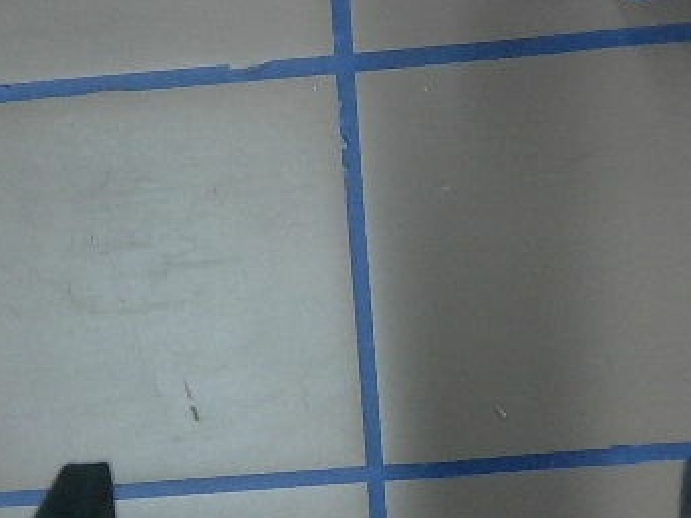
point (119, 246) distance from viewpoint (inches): 20.7
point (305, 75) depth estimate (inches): 20.1
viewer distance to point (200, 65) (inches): 20.1
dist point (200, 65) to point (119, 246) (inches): 4.4
